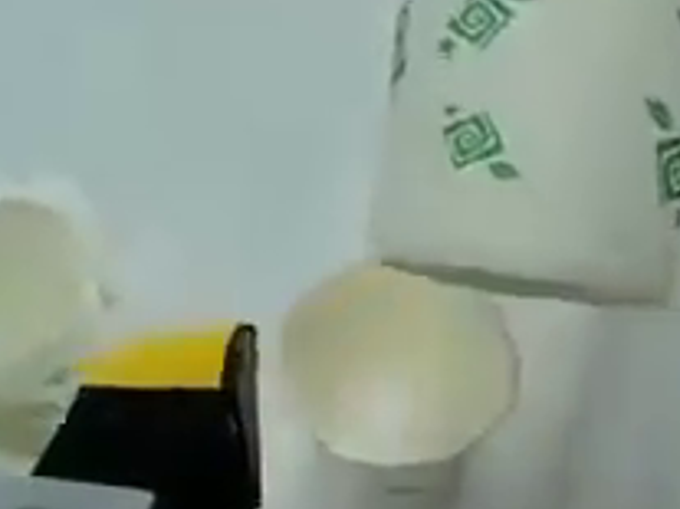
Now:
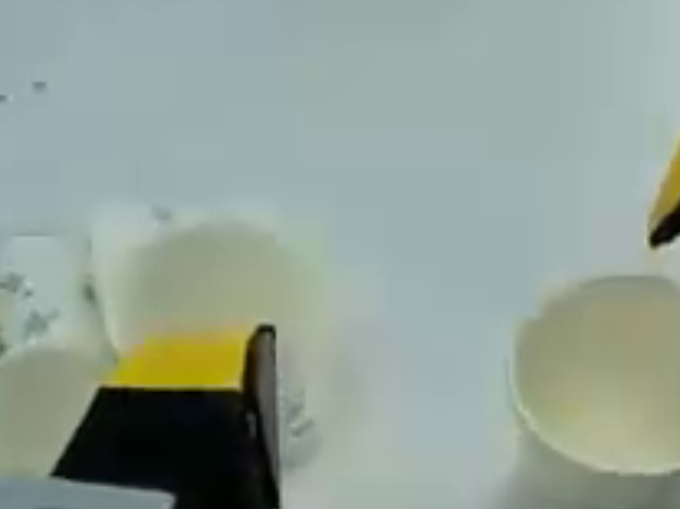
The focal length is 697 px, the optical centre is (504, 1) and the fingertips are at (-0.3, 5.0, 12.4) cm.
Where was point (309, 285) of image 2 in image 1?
[92, 260]
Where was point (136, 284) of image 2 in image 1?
out of view
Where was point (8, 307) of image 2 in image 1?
out of view
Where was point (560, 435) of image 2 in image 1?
[326, 413]
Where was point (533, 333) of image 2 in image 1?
[305, 310]
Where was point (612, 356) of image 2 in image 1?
[381, 337]
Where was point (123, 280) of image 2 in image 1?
out of view
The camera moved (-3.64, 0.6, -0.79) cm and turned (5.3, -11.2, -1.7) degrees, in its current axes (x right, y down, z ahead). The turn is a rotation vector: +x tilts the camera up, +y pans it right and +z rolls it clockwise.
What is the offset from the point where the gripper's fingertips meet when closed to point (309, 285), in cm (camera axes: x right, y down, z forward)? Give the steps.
In image 1: (92, 260)
Lens distortion: too large to triangulate
Depth ≈ 21.7 cm
Right of the camera ≈ -6.6 cm
Down from the camera ≈ 9.7 cm
Offset = (right, down, depth) - fingertips = (-6.6, 9.7, 21.7) - (-0.3, 5.0, 12.4) = (-6.3, 4.7, 9.3) cm
Between the fingers? no
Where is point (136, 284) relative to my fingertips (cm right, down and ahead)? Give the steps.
In image 1: out of view, so can't triangulate
Depth ≈ 20.4 cm
Right of the camera ≈ -12.8 cm
Down from the camera ≈ 9.9 cm
Offset = (right, down, depth) - fingertips = (-12.8, 9.9, 20.4) - (-0.3, 5.0, 12.4) = (-12.5, 4.9, 8.0) cm
Between the fingers? no
